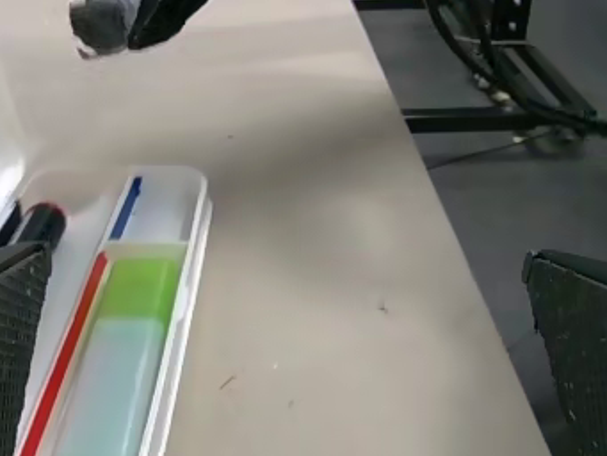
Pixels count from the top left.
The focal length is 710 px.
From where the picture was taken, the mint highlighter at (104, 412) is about 21.0 centimeters away.
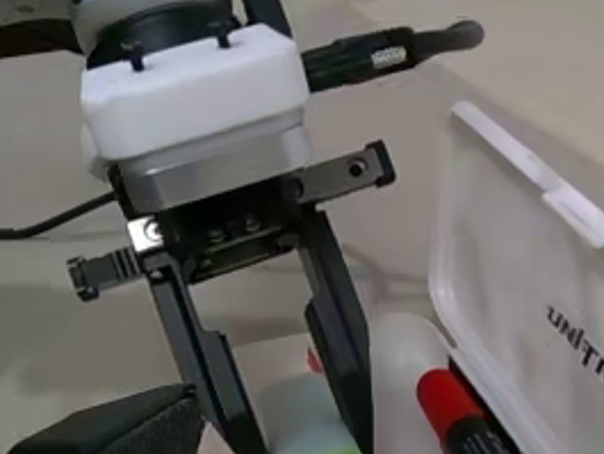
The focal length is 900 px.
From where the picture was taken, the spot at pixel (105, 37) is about 25.9 centimeters away.
